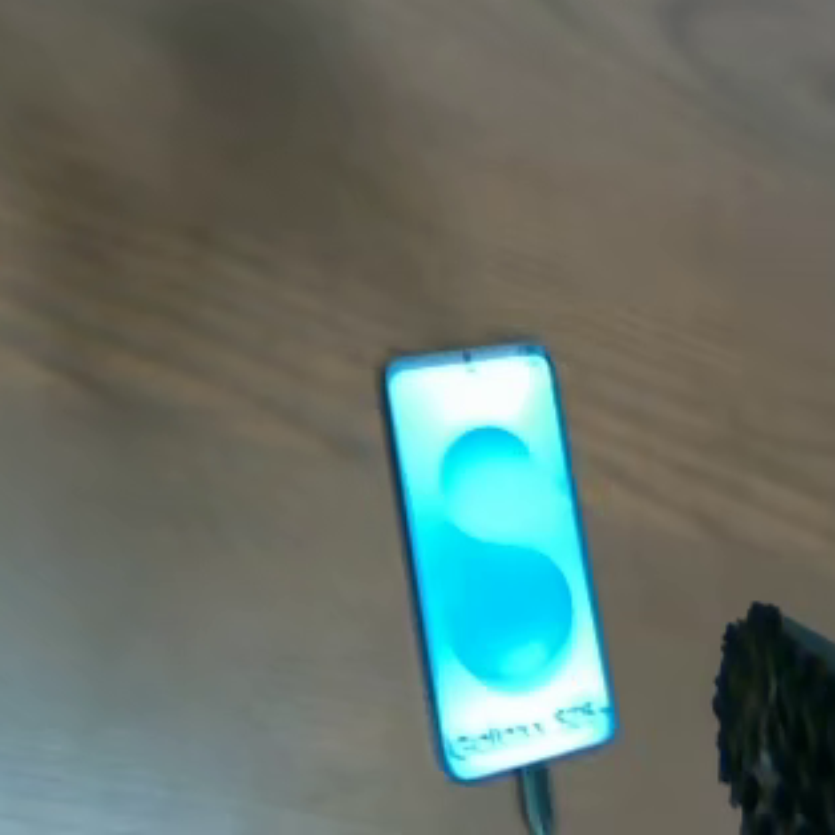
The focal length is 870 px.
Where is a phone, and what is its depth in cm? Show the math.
Position in the image: (495, 554)
Opposite edges: (466, 350), (530, 762)
Size in pixels = sqrt((530 - 466)^2 + (762 - 350)^2) = 417 px
True size ≈ 15.8 cm
Depth = focal length * true size / size in pixels = 870 * 15.8 / 417 = 33.0 cm
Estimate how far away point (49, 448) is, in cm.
29.7
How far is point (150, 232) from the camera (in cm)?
32.0
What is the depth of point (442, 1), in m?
0.378
